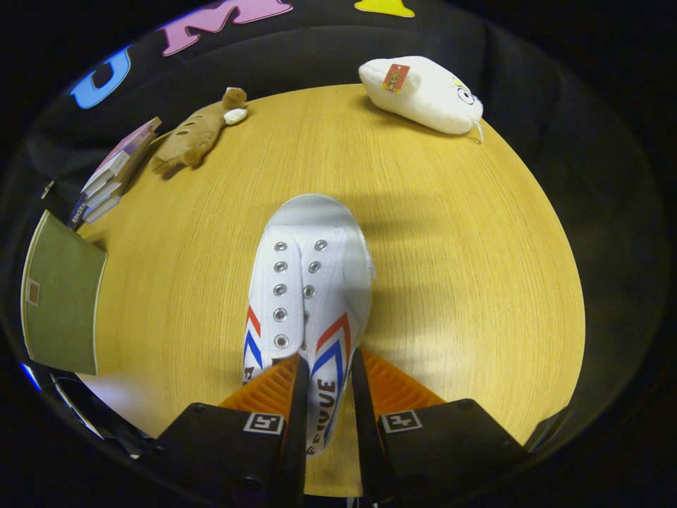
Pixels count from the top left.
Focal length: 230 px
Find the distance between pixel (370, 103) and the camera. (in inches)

13.1 in

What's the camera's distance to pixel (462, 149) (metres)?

0.245 m

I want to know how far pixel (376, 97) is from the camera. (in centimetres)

25.4 cm

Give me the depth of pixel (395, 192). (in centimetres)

22.4 cm

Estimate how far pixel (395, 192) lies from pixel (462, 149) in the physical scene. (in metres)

0.139 m

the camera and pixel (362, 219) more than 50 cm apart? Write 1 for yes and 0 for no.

0

